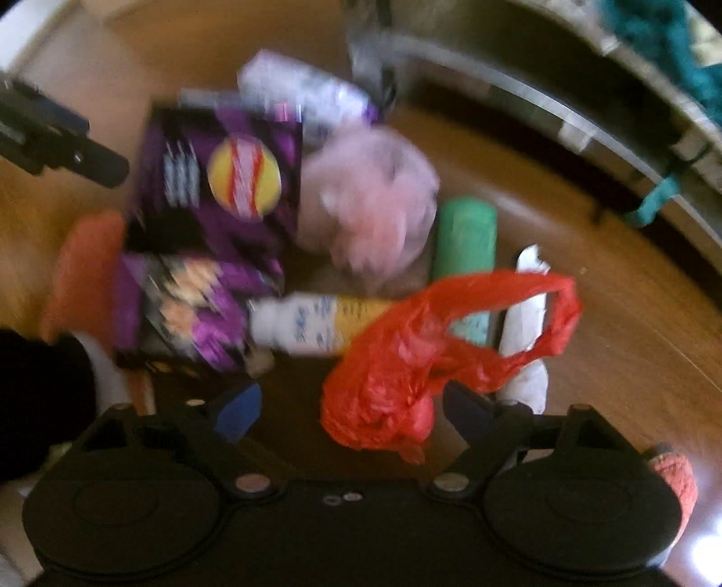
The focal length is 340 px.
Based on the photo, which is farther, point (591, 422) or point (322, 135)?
point (322, 135)

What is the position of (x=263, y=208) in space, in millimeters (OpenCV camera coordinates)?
(-71, -72, 232)

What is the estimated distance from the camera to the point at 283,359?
29.8cm

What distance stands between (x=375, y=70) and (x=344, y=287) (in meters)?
0.210

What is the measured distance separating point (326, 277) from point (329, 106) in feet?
0.526

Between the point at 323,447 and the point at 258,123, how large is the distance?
27.2 cm

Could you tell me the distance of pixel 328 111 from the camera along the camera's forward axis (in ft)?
0.889

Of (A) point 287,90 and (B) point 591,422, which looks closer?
(B) point 591,422

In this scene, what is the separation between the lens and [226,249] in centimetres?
25.0

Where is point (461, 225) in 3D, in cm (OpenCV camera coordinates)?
(7.8, -6.2, 24.4)

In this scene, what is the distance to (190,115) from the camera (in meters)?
0.181

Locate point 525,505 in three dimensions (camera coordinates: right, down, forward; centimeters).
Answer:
(2.9, 3.5, 4.6)

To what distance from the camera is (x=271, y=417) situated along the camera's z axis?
29.6 centimetres

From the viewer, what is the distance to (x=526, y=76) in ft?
0.615

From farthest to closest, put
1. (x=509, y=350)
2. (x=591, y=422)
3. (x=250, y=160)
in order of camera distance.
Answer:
1. (x=509, y=350)
2. (x=250, y=160)
3. (x=591, y=422)

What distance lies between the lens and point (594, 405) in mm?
262

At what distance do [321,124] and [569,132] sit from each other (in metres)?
0.227

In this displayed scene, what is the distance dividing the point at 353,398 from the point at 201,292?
153 mm

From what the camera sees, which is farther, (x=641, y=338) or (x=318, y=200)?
(x=641, y=338)

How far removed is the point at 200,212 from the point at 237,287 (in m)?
0.069

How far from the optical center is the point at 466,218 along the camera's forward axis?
0.244 meters

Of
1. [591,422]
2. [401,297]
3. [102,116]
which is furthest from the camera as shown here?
[102,116]

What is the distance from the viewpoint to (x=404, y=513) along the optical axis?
0.049 metres
